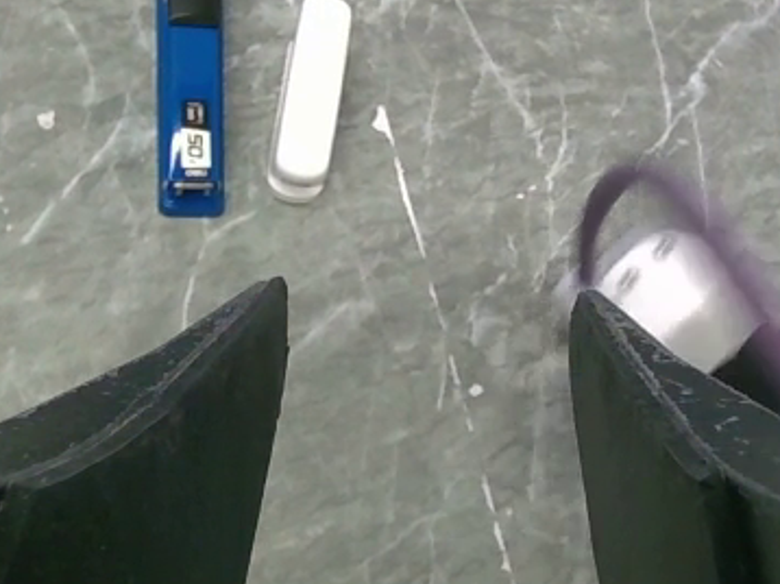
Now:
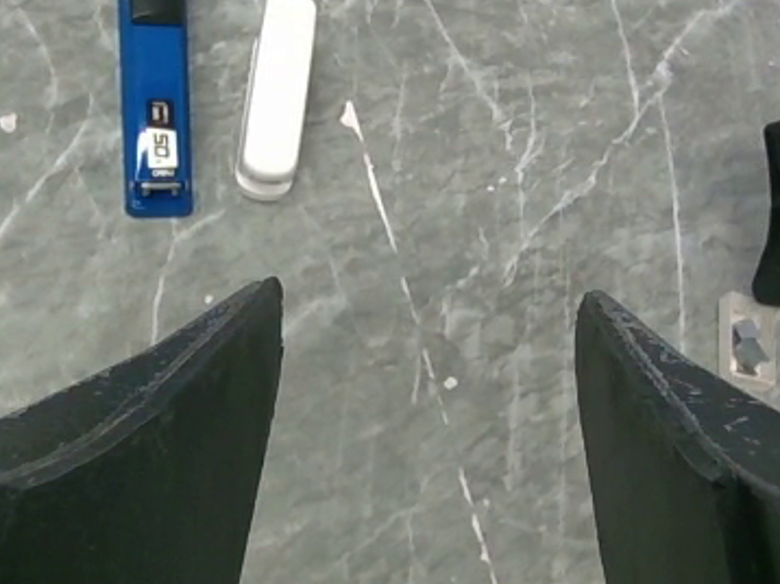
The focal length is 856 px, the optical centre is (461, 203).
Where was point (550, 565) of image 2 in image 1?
[571, 577]
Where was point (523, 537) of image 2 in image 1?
[546, 547]
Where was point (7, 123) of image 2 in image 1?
[45, 120]
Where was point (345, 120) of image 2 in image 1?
[377, 125]
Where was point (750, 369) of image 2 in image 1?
hidden
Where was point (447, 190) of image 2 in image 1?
[477, 197]
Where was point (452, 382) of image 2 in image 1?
[477, 389]
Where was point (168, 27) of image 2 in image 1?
[205, 28]
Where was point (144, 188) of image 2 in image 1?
[177, 187]
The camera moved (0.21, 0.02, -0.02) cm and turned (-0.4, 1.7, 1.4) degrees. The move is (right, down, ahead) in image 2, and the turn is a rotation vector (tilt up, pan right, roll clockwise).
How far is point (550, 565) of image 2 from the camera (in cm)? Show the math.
Same point in image 1: (571, 577)
Lens distortion: small
Without the rotation = (571, 577) rotated by (0.4, -1.7, -1.4) degrees = (554, 566)
Disparity in x = 554 − 550 = 4 px, too small to triangulate
Depth by eye ≈ 41.1 cm
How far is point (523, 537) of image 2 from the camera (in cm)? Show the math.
Same point in image 1: (546, 547)
Lens distortion: small
Without the rotation = (546, 547) rotated by (0.4, -1.7, -1.4) degrees = (528, 537)
Disparity in x = 528 − 523 = 5 px, too small to triangulate
Depth by eye ≈ 41.3 cm
